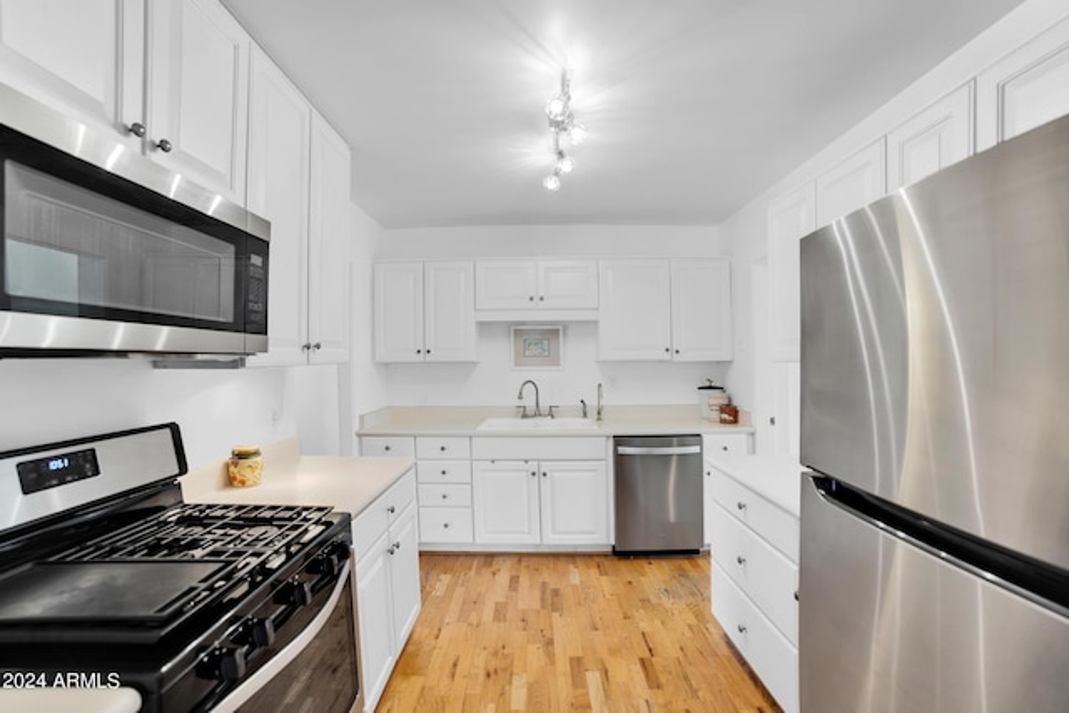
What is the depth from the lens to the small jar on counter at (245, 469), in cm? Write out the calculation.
Edge pixels: (244, 446), (244, 488)
Actual size across the view ≈ 16.0 cm
Apparent size = 488 - 446 = 42 px
Focal length ≈ 490 px
Distance = focal length * actual size / apparent size = 490 * 16.0 / 42 = 186.7 cm
